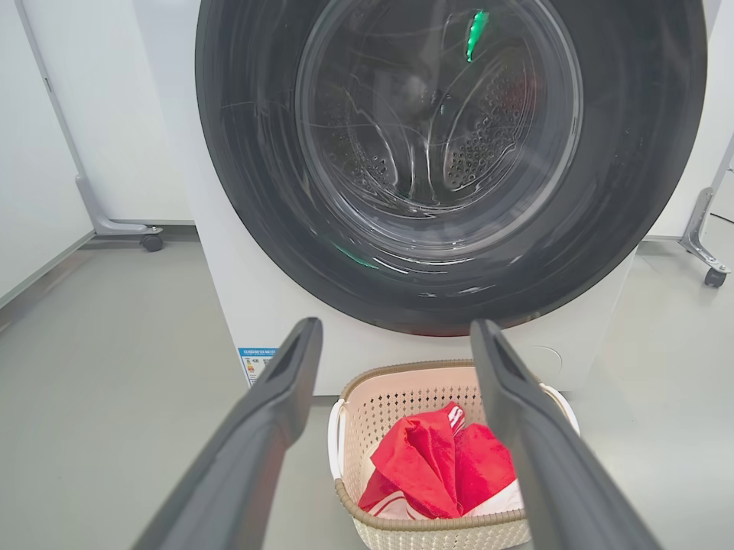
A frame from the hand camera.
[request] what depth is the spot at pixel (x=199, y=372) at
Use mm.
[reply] Roughly 736mm.
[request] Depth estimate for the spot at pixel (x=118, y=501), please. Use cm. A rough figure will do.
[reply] Roughly 53cm.
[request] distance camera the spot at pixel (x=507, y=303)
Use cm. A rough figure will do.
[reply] Roughly 44cm.
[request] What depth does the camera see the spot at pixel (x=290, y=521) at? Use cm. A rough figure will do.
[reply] Roughly 50cm.
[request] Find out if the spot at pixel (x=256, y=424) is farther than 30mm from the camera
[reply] Yep.
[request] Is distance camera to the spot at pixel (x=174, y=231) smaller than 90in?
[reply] Yep.
